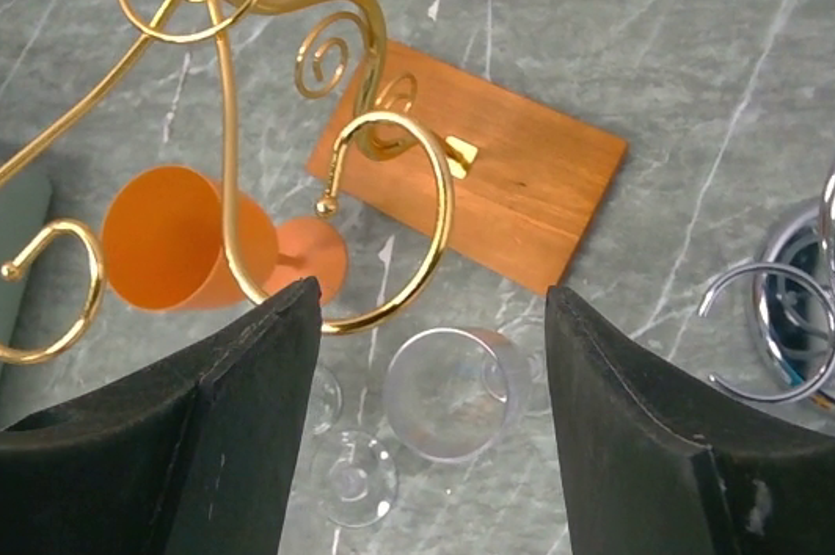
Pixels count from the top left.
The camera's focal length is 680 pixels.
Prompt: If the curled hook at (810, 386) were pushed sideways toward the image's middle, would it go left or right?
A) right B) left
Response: B

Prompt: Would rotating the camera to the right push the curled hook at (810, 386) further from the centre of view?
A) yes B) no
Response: B

